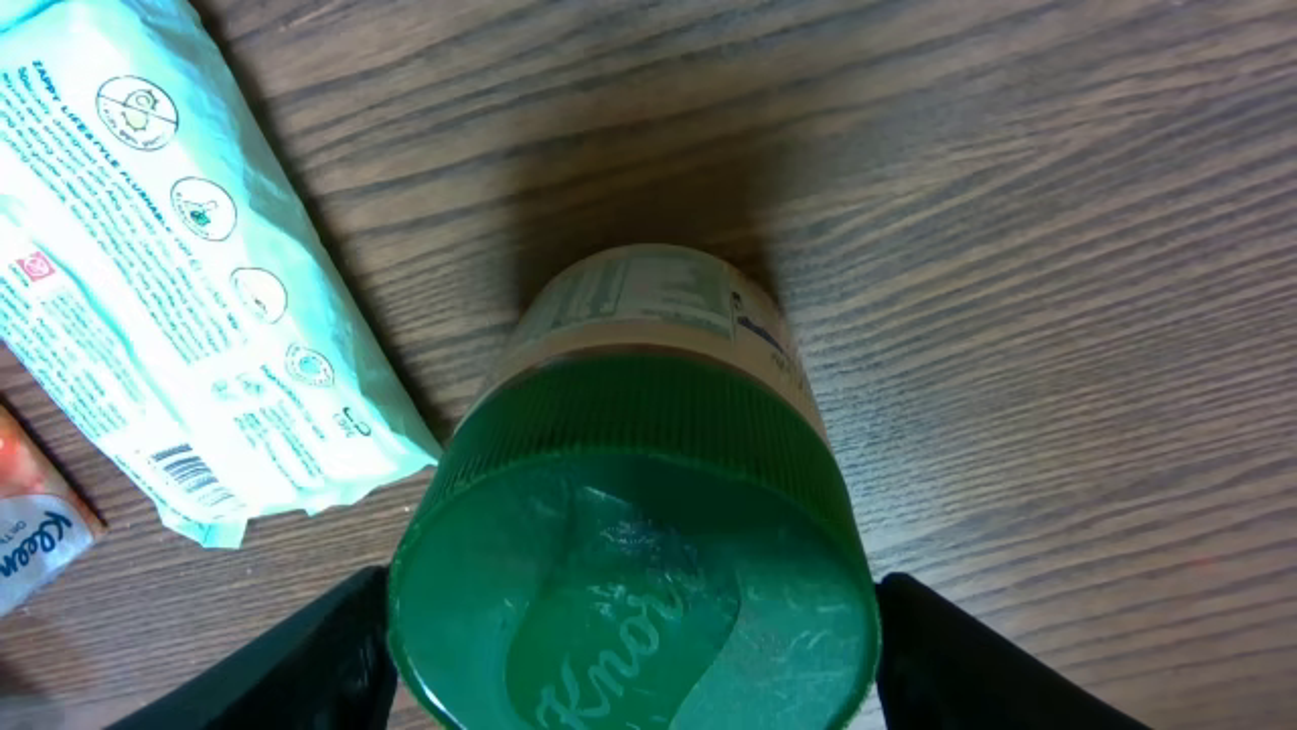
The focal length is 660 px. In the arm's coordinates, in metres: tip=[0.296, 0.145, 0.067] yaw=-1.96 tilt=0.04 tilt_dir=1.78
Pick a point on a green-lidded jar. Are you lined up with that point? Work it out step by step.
Green-lidded jar: pixel (633, 587)
Going straight down, the gripper lands at: (641, 603)
Gap right in the picture ≈ 0.000 m
Gap up in the picture ≈ 0.012 m
Picture right, in the arm's axes = (cos(yaw), sin(yaw)) = (cos(-1.96), sin(-1.96)) = (-0.379, -0.925)
Picture up, in the arm's axes = (-sin(yaw), cos(yaw)) = (0.925, -0.379)
Move = gap right × picture right + gap up × picture up = 0.000 × (-0.379, -0.925) + 0.012 × (0.925, -0.379) = (0.011, -0.005) m
New position = tip + move = (0.296, 0.145) + (0.011, -0.005) = (0.307, 0.140) m
Distance to move = √(0.011² + (-0.005)²) = 0.012 m
Lined up (within 0.02 m)? 0.012 < 0.02, so yes
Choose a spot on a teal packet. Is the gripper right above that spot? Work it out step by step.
Teal packet: pixel (183, 325)
Going straight down, the gripper lands at: (641, 603)
Gap right in the picture ≈ -0.100 m
Gap up in the picture ≈ 0.018 m
Picture right, in the arm's axes = (cos(yaw), sin(yaw)) = (cos(-1.96), sin(-1.96)) = (-0.379, -0.925)
Picture up, in the arm's axes = (-sin(yaw), cos(yaw)) = (0.925, -0.379)
Move = gap right × picture right + gap up × picture up = -0.100 × (-0.379, -0.925) + 0.018 × (0.925, -0.379) = (0.055, 0.086) m
New position = tip + move = (0.296, 0.145) + (0.055, 0.086) = (0.351, 0.231) m
Distance to move = √(0.055² + 0.086²) = 0.102 m
Lined up (within 0.02 m)? 0.102 ≥ 0.02, so no
